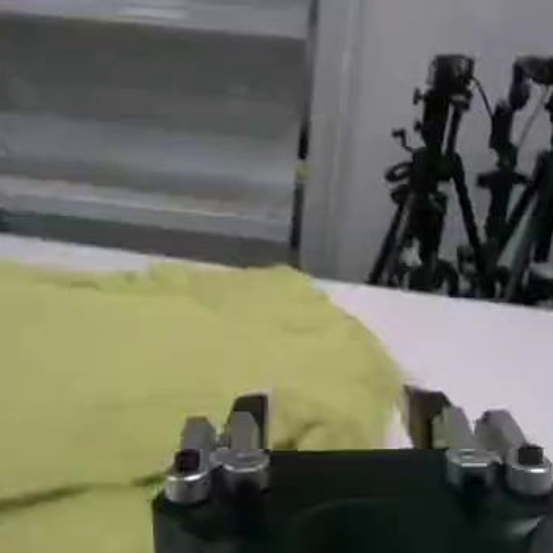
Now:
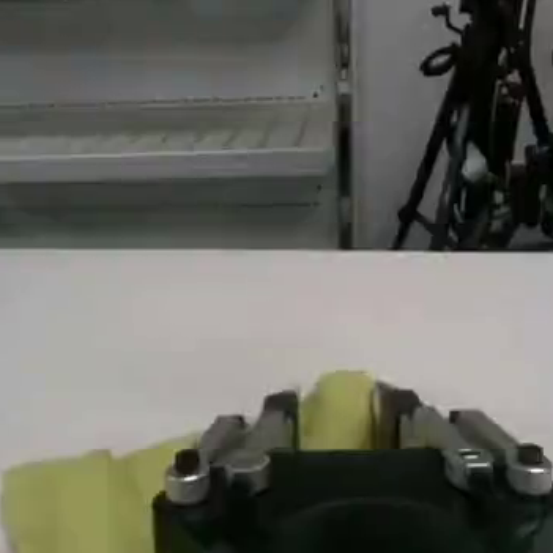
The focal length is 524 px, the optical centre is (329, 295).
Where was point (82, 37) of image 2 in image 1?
[122, 114]
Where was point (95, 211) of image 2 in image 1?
hidden
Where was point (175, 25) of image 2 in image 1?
[197, 116]
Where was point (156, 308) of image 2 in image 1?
[116, 278]
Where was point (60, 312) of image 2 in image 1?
[57, 272]
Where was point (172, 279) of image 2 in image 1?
[131, 268]
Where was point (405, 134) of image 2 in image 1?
[374, 228]
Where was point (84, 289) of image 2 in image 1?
[75, 264]
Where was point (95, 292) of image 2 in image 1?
[81, 266]
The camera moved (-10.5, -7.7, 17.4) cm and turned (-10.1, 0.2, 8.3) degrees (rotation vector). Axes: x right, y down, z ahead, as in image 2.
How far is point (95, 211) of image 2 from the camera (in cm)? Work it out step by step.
Match in image 1: hidden, so can't triangulate
Depth ≈ 121.3 cm
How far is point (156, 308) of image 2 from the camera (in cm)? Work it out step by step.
Match in image 1: (116, 278)
Lens distortion: small
Corrected for the turn = (116, 278) rotated by (10.1, -0.2, -8.3) degrees = (103, 216)
Parallax in y = 216 - 308 = -92 px
Pixels from centre = 216 - 295 = -79 px
Depth = (focal length * move down - pixels from centre * move ahead) / parallax = (524 * (-7.7) - (-79) * 17.4) / (-92) = (-4034.8 - (-1374.6)) / (-92) = -2660.2 / (-92) = 28.9 cm
